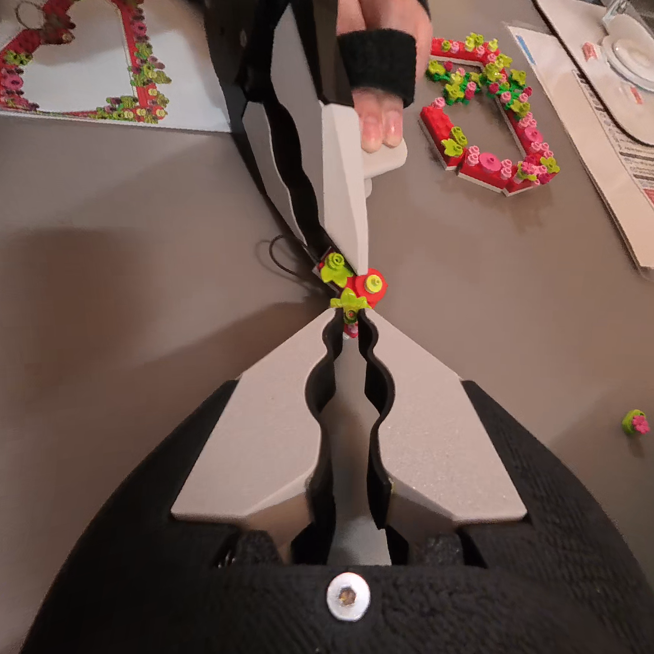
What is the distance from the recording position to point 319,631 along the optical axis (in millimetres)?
45

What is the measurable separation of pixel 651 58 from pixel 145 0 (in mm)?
477

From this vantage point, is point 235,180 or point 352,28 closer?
point 352,28

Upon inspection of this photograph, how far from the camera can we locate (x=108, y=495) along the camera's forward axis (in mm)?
129

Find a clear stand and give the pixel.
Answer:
[636, 65]

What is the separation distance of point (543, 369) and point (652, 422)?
0.071 metres

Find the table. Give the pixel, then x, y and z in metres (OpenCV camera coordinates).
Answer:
(505, 286), at (0.106, -0.023, 0.211)

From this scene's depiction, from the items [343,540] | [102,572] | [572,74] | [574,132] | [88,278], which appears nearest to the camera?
[102,572]

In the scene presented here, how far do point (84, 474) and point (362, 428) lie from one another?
0.339 feet

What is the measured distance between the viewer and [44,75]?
0.667ft

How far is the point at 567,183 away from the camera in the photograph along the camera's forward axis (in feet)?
0.877

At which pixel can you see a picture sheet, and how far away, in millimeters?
[73, 60], 212 millimeters

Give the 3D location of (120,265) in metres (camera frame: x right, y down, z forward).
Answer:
(-0.090, -0.026, 0.168)

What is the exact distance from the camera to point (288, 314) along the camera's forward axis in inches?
6.86

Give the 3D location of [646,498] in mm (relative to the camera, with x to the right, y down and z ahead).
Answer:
(161, 87, 168)

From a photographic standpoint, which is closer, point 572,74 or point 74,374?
point 74,374

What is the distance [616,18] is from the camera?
16.22 inches

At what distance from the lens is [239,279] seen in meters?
0.177

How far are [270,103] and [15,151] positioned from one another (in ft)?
0.388

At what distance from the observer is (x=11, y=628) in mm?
110
